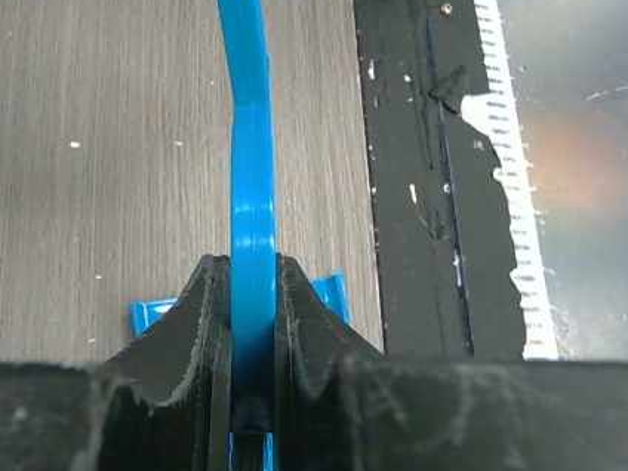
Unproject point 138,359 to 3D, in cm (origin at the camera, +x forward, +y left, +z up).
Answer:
(8.3, 2.5, -1.8)

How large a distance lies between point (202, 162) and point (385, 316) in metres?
0.150

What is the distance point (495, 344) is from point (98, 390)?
1.267ft

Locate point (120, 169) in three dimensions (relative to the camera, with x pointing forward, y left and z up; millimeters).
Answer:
(336, 115, 39)

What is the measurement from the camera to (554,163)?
0.453 m

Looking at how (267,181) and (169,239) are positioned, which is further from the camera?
(169,239)

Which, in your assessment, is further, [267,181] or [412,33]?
[412,33]

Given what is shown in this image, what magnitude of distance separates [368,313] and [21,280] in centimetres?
20.4

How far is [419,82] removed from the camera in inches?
16.93

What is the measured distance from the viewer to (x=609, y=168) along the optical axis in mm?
472

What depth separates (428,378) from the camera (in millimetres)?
39

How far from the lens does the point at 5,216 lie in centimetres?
30.7

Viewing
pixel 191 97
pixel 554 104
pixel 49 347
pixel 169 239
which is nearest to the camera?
pixel 49 347

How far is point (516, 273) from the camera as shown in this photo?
0.415 meters

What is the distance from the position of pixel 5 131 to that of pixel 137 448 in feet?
1.072

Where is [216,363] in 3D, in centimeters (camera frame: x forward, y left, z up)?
(8.9, 1.5, -2.0)

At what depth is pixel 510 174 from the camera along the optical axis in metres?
0.436

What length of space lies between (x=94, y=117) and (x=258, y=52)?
0.817 feet

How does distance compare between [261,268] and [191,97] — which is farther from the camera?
[191,97]

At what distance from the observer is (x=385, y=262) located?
1.259 feet

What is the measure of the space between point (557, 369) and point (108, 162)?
32.9cm

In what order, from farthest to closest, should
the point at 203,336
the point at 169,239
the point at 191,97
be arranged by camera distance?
the point at 191,97
the point at 169,239
the point at 203,336

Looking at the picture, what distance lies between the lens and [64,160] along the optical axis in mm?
325
